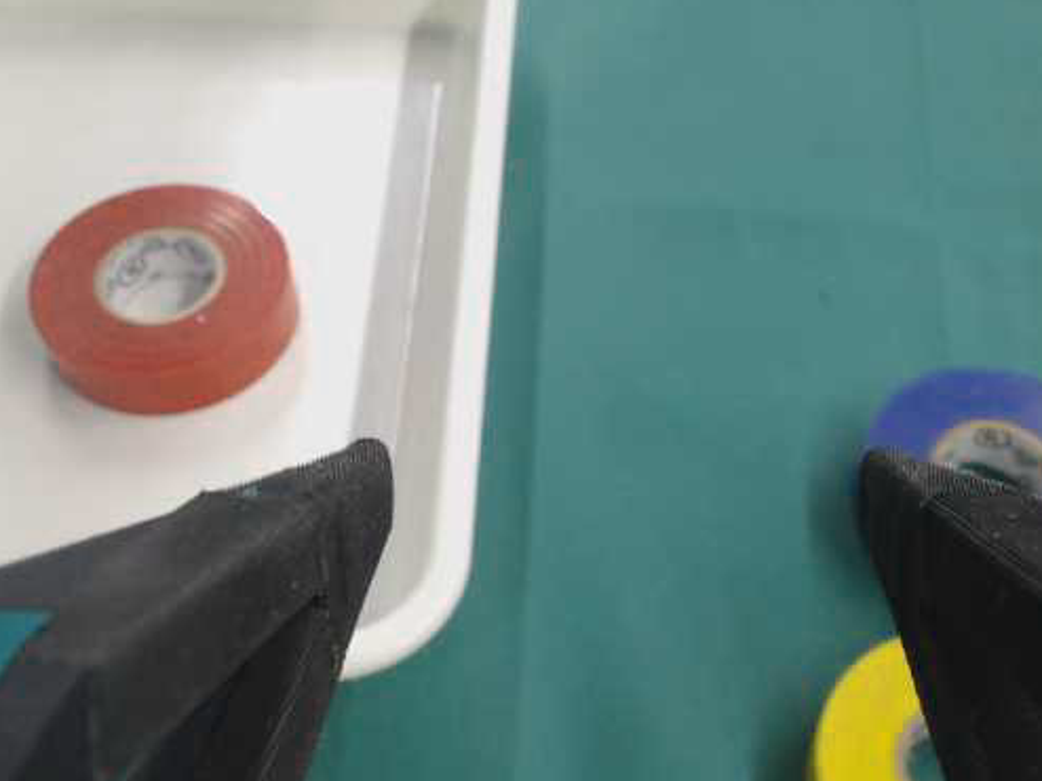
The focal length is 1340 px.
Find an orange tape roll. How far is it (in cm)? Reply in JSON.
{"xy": [161, 296], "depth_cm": 40.7}
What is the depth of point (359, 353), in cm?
40.3
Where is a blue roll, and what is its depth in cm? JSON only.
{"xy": [1000, 427], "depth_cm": 37.6}
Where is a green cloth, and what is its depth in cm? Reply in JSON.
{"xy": [827, 163], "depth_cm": 45.8}
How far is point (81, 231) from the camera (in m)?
0.397
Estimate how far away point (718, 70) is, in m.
0.482
